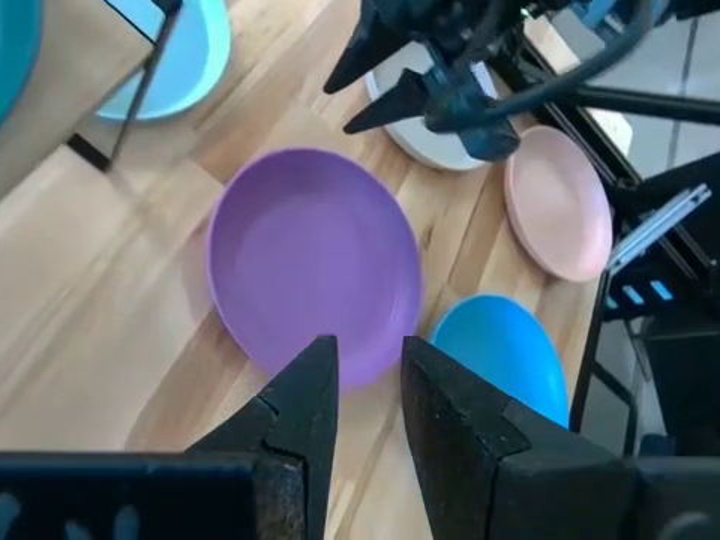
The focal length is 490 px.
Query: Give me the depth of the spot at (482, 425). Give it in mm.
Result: 68 mm, roughly.
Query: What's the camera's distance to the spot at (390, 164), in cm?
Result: That's 48.6 cm.
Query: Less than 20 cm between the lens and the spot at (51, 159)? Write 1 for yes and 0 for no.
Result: 0
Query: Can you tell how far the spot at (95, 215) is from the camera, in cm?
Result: Estimated at 31.8 cm.
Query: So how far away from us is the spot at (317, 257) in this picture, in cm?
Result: It's about 41.3 cm away.
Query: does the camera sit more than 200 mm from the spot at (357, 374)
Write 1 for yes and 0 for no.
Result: 1
